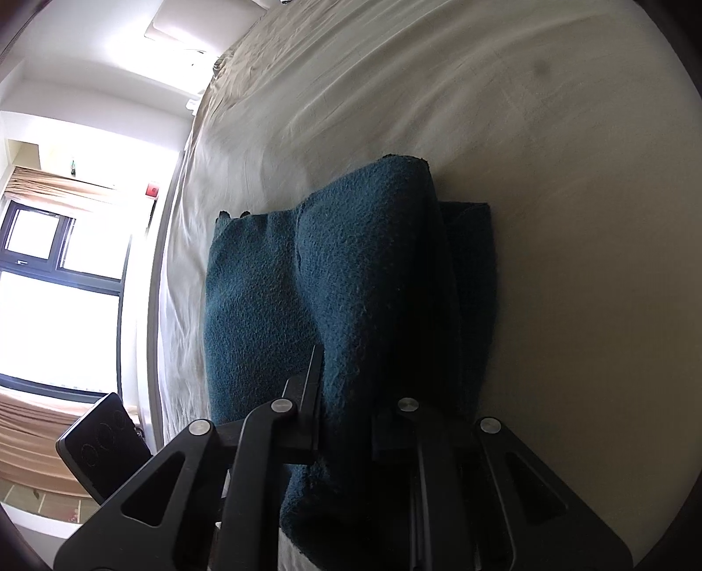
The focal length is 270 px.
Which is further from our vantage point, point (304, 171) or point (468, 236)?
point (304, 171)

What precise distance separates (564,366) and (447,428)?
7.2 centimetres

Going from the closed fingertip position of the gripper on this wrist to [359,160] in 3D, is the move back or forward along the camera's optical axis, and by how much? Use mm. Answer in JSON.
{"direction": "forward", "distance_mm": 71}

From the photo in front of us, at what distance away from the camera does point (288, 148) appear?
0.273m

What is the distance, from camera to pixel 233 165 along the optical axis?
1.309 feet

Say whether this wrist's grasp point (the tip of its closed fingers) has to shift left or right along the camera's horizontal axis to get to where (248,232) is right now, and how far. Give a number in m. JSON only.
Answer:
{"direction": "left", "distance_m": 0.083}

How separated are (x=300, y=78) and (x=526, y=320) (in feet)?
1.303

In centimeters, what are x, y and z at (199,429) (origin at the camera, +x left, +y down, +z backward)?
(4.3, 4.3, -6.3)

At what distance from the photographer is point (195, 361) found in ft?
1.247

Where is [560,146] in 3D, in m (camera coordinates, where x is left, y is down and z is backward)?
(-0.116, -0.073, -0.097)

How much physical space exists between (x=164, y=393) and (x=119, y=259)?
2136 mm

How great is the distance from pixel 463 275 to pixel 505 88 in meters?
0.128

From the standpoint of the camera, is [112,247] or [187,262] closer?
[187,262]

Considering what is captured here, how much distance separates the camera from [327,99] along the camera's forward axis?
240mm

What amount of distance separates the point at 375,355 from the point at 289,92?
0.389 m

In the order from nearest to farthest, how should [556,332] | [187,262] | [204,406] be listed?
[556,332] < [204,406] < [187,262]

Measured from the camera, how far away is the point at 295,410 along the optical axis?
75 millimetres

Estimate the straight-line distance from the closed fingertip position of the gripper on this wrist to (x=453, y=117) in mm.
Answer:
161

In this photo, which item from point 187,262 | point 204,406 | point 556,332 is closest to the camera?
point 556,332

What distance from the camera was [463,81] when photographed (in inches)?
5.41

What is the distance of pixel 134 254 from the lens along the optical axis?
1866mm

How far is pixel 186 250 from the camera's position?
0.504 m

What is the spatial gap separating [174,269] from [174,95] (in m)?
1.737

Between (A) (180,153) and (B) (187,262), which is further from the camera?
(A) (180,153)

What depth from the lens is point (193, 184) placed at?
0.589 metres

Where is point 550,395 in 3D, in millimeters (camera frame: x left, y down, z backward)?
(-94, 52, -90)

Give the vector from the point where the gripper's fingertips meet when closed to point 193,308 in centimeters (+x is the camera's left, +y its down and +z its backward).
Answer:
(26.1, 0.7, -28.7)
